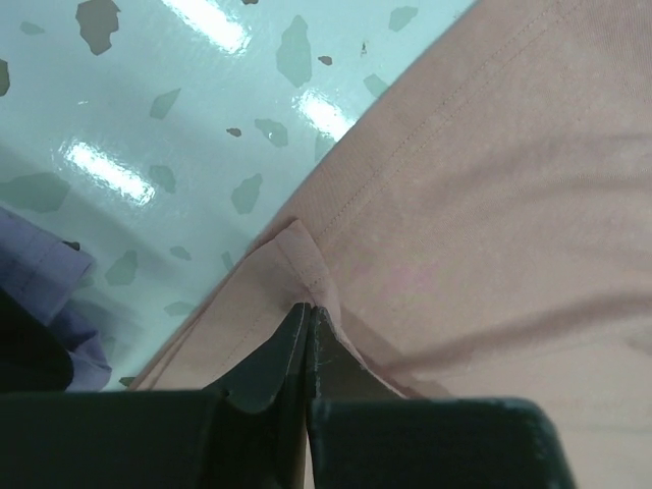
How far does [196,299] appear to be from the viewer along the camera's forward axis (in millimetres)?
165

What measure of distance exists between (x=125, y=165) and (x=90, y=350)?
7.2 centimetres

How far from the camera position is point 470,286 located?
0.190 metres

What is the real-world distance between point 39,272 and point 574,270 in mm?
235

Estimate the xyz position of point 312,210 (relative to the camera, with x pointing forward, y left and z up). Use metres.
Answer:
(0.161, 0.008, 0.015)

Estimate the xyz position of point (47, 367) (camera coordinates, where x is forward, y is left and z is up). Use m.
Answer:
(0.106, 0.077, -0.032)

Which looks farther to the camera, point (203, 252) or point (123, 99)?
point (203, 252)

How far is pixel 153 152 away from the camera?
142 mm

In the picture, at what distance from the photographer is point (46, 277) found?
0.140m

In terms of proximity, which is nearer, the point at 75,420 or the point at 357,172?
the point at 75,420

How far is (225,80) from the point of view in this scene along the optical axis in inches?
5.46

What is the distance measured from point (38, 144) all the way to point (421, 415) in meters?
0.156

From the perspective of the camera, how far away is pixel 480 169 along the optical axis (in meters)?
0.170

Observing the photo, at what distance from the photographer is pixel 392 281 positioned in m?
0.181

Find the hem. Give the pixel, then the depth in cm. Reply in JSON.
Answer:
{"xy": [307, 267], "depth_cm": 16.8}

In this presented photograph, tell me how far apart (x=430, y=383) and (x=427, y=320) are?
3.9cm

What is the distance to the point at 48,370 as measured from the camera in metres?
0.105
